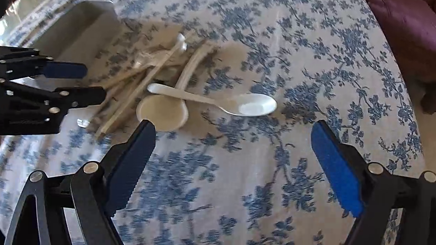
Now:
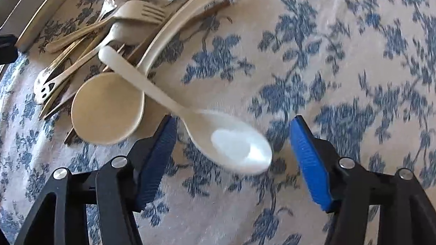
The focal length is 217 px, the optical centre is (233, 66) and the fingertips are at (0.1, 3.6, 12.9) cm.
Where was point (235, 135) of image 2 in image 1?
[252, 104]
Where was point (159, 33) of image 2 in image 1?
[183, 71]
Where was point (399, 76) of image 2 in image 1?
[328, 65]
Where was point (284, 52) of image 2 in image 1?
[256, 69]
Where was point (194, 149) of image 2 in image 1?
[225, 123]
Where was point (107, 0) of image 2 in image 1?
[137, 57]
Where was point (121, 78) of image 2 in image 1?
[168, 97]
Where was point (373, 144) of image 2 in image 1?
[324, 100]
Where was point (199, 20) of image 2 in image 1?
[203, 63]
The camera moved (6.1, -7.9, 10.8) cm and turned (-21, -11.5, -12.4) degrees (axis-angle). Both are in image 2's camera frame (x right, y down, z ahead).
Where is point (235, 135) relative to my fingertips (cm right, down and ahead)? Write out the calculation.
Match in image 1: (252, 104)
Lens distortion: small
Without the rotation = (252, 104) rotated by (21, 11.5, 12.4) degrees = (297, 32)
Shift in y = 32 - 135 = -103 px
Pixels from centre = 32 - 66 = -34 px
Depth = (focal length × move down - pixels from centre × move ahead) / shift = (217 × (-7.9) - (-34) × 10.8) / (-103) = (-1714.3 - (-367.2)) / (-103) = -1347.1 / (-103) = 13.1 cm
Right of the camera ≈ 0.2 cm
Down from the camera ≈ 4.3 cm
From the fingertips = (right, down, depth) - fingertips = (0.2, 4.3, 13.1) - (0.1, 3.6, 12.9) = (0.1, 0.7, 0.2) cm
Between the fingers? yes
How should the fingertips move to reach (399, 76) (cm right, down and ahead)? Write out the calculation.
Match in image 1: (328, 65)
Lens distortion: large, but it mostly cancels out here
Without the rotation = (328, 65) rotated by (21, 11.5, 12.4) degrees = (400, 7)
Shift in y = 7 - 76 = -69 px
Pixels from centre = 7 - 66 = -59 px
Depth = (focal length × move down - pixels from centre × move ahead) / shift = (217 × (-7.9) - (-59) × 10.8) / (-69) = (-1714.3 - (-637.2)) / (-69) = -1077.1 / (-69) = 15.6 cm
Right of the camera ≈ 15.3 cm
Down from the camera ≈ 0.9 cm
From the fingertips = (right, down, depth) - fingertips = (15.3, 0.9, 15.6) - (0.1, 3.6, 12.9) = (15.2, -2.7, 2.7) cm
Between the fingers? no
